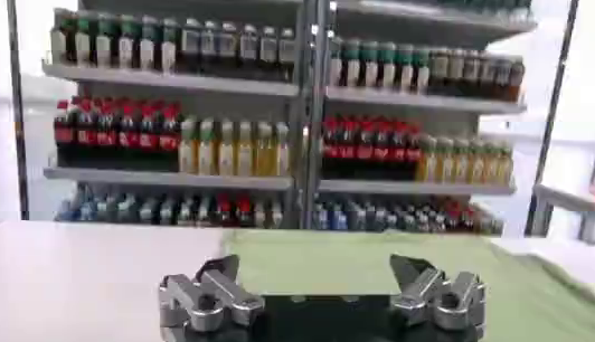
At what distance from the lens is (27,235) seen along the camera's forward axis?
1.976 feet

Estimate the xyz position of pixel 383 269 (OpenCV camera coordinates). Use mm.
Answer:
(140, 162, 606)

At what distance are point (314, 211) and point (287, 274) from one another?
36.18 inches

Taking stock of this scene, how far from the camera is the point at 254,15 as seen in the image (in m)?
1.521

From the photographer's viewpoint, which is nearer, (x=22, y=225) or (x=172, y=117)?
(x=22, y=225)

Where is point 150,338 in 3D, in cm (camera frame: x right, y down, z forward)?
(-15.8, 17.9, 39.2)

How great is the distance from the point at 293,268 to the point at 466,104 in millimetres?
1238

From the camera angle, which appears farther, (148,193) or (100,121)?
(148,193)

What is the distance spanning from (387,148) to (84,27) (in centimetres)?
120.2

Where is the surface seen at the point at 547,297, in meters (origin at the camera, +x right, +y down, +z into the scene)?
(0.379, 0.193, 0.558)

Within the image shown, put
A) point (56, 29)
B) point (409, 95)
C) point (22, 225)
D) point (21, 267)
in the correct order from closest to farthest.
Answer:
1. point (21, 267)
2. point (22, 225)
3. point (56, 29)
4. point (409, 95)

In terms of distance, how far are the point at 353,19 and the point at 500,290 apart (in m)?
1.259

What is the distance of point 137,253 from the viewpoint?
0.582 meters

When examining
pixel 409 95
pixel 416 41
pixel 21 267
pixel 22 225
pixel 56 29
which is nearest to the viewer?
pixel 21 267

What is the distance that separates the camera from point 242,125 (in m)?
1.413

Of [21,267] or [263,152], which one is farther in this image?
[263,152]

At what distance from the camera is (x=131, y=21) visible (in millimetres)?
1290

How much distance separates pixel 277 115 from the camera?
1.674 m

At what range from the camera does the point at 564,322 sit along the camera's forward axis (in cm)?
49.7

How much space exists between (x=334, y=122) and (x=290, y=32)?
381mm

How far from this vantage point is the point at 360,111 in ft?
5.699

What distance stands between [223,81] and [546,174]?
2198mm

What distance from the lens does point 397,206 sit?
5.605 ft
